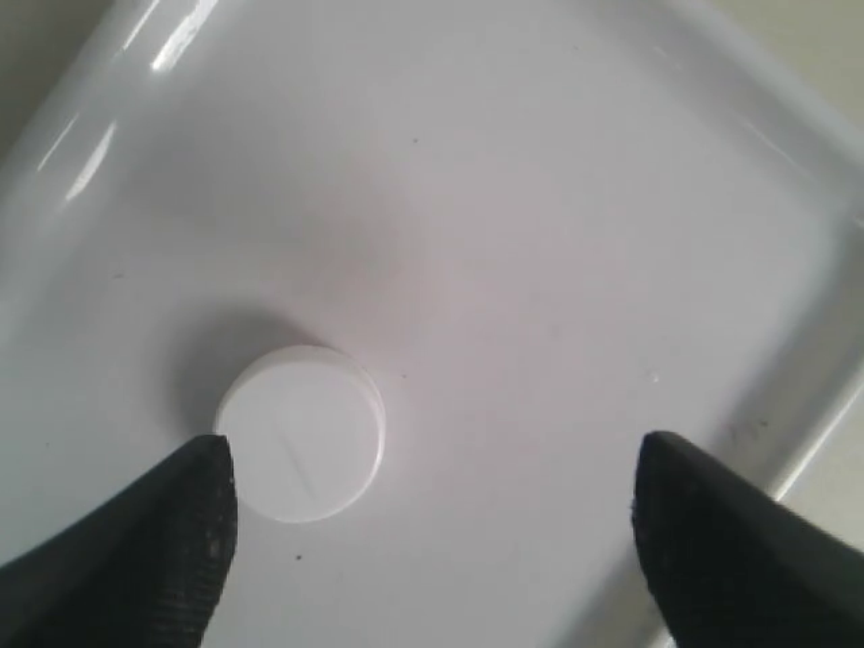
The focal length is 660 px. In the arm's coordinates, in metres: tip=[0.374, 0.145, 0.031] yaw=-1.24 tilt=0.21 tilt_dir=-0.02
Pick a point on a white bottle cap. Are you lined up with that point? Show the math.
White bottle cap: pixel (301, 417)
Spot straight below the gripper: (418, 401)
Gap right in the image: about -0.028 m
Gap up in the image: about 0.000 m
Image right, in the arm's axes = (cos(yaw), sin(yaw)) = (cos(-1.24), sin(-1.24)) = (0.325, -0.946)
Image up, in the arm's axes = (-sin(yaw), cos(yaw)) = (0.946, 0.325)
Move = gap right * image right + gap up * image up = -0.028 * (0.325, -0.946) + 0.000 * (0.946, 0.325) = (-0.009, 0.026) m
New position = tip + move = (0.374, 0.145) + (-0.009, 0.026) = (0.365, 0.171) m
Length of the move = sqrt((-0.009)^2 + 0.026^2) = 0.028 m
Lined up (within 0.02 m)? 0.028 >= 0.02, so no
